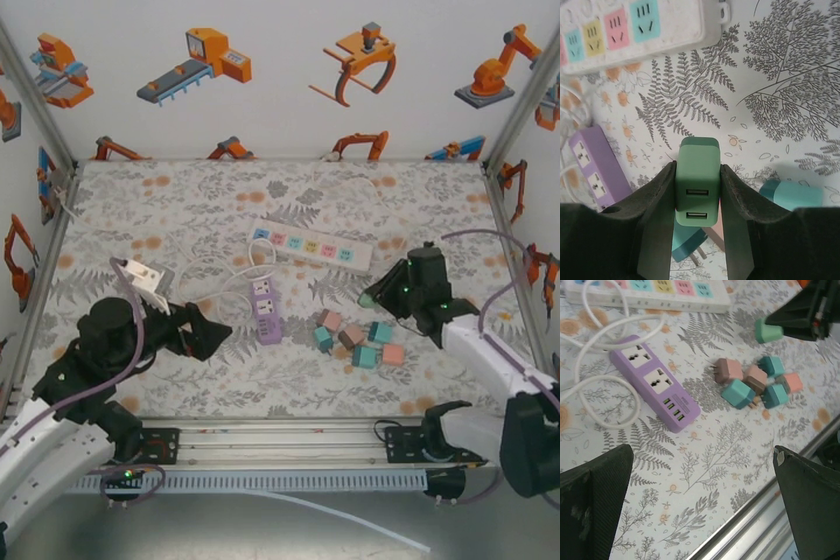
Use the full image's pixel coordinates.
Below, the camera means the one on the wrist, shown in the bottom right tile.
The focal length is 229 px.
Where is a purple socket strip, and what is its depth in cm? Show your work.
Pixel: (655, 382)
Endpoints: (625, 349), (689, 423)
Size in the image = sqrt((689 - 625)**2 + (423 - 349)**2) = 98 px
Physical size ~ 14.4 cm
Depth = focal length * physical size / size in the image = 229 * 14.4 / 98 = 33.6 cm
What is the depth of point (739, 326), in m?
0.502
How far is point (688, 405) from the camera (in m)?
0.350
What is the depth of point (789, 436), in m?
0.459
